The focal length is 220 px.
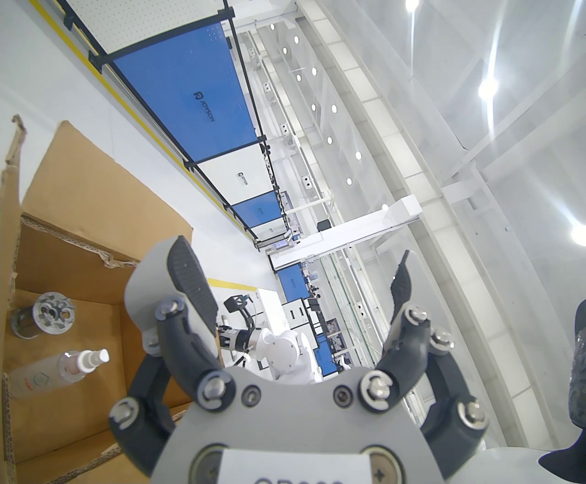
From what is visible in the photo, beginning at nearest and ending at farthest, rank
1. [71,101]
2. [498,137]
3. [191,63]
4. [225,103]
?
[71,101] < [191,63] < [225,103] < [498,137]

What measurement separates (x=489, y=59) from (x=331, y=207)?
5165mm

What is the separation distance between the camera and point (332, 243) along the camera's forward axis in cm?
601.7

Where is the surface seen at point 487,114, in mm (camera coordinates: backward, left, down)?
(-3691, -3404, -2303)

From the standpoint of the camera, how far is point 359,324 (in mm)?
7360

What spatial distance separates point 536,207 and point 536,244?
0.697 m

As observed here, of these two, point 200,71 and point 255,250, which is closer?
point 200,71

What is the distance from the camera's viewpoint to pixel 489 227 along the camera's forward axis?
448.8cm

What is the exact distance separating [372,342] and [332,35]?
951.6 centimetres

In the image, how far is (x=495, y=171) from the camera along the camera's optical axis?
3.980 m

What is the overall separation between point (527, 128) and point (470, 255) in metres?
2.753

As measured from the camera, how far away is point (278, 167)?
23.990 ft

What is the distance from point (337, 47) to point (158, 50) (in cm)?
623.6

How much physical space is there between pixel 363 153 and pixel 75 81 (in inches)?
240.23

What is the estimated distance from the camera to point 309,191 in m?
7.516

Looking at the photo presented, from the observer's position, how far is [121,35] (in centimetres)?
146.2

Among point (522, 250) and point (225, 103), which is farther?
point (522, 250)

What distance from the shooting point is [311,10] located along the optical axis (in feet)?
20.521

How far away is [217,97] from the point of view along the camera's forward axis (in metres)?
2.198

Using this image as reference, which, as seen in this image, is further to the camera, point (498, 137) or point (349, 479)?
point (498, 137)

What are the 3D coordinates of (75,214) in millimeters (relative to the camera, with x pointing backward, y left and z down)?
(-242, 263, -32)

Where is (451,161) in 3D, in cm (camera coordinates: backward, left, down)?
(-464.9, -332.9, -175.6)

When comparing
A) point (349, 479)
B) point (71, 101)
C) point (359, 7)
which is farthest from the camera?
point (359, 7)
